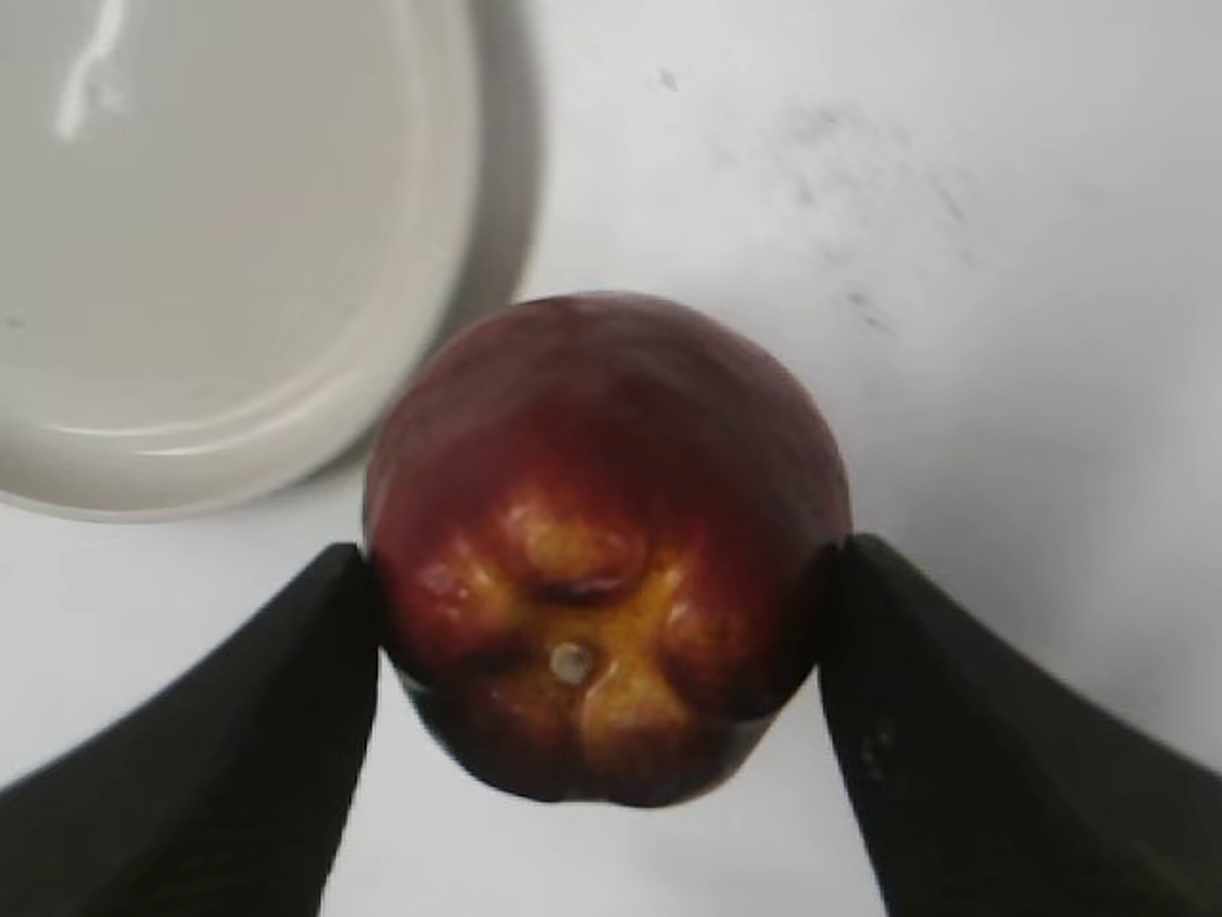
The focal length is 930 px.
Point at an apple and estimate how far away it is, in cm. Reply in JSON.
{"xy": [608, 524], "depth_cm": 9.8}
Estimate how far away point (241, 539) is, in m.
0.269
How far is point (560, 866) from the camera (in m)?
0.273
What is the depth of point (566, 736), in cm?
10.3
